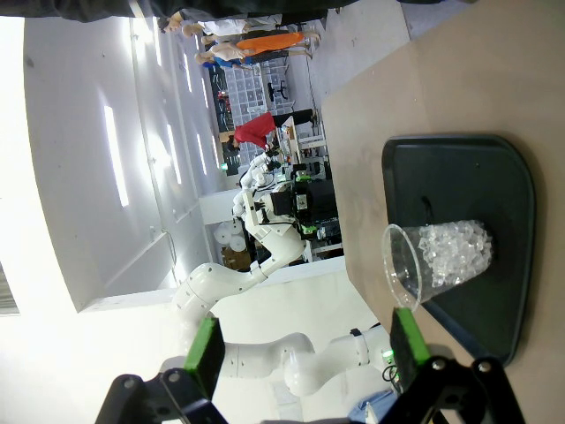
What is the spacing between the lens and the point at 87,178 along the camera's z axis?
2.416 m

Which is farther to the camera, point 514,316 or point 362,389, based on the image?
point 362,389

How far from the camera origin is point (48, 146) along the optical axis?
189.3cm

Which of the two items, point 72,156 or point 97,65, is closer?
point 72,156

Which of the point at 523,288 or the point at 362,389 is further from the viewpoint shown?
the point at 362,389

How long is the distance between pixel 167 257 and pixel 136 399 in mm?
4129

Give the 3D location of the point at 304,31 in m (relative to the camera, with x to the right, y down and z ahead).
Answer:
(0.269, -2.420, 3.524)

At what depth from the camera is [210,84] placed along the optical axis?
6.303 m

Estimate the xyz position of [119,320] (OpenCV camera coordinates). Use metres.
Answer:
(-1.151, 0.694, 1.953)

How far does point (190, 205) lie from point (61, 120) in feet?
10.643

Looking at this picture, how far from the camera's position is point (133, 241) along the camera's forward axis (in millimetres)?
3125

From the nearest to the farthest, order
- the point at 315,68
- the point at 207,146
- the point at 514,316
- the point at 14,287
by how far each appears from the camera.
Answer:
the point at 514,316
the point at 14,287
the point at 315,68
the point at 207,146

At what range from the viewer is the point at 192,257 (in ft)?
16.084

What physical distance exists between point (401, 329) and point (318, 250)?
2833 mm

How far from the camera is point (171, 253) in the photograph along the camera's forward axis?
4.102 meters

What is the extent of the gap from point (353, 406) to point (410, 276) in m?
2.455

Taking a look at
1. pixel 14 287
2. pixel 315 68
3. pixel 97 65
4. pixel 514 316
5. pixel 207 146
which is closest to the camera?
pixel 514 316

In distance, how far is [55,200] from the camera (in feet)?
6.352

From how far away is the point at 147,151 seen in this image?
3.758 m

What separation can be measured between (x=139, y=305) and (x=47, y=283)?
801 mm

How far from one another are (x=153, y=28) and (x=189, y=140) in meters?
2.152

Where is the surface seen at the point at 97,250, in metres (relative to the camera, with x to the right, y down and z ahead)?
(-1.611, 0.250, 2.420)

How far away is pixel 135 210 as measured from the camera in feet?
10.679
